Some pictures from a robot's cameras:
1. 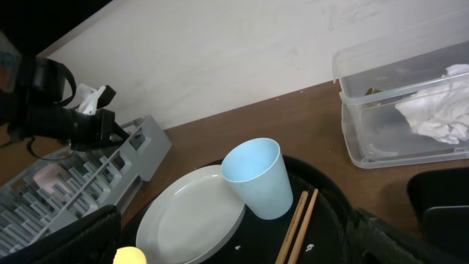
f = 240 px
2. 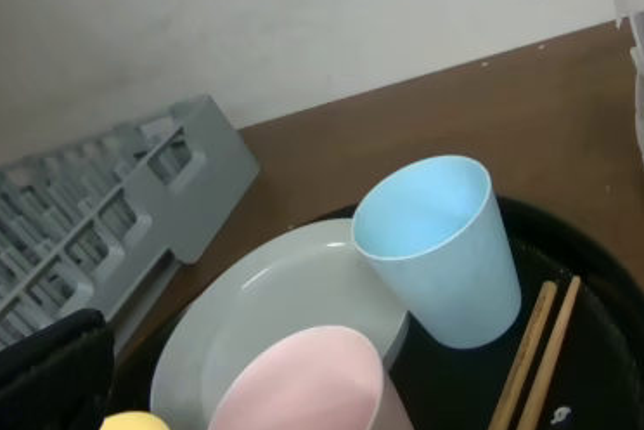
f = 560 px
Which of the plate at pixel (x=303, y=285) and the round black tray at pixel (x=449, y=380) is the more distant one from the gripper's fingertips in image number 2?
the plate
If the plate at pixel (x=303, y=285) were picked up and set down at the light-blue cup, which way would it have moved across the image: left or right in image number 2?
right
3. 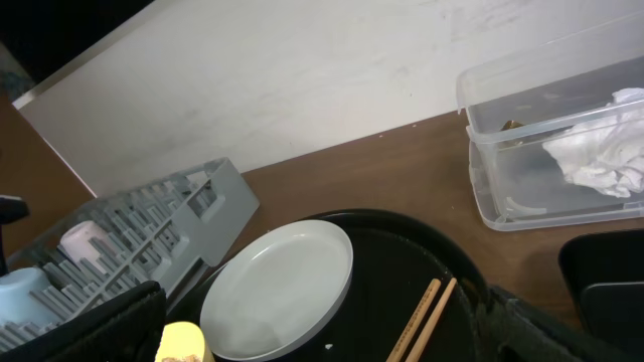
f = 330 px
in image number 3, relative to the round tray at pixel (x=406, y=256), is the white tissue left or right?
right
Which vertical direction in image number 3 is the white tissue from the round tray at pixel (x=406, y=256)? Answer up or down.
up
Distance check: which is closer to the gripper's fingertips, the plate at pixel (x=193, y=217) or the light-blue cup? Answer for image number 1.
the light-blue cup
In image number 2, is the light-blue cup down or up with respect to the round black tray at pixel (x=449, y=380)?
up
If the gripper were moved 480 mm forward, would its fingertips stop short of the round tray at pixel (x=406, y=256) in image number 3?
no
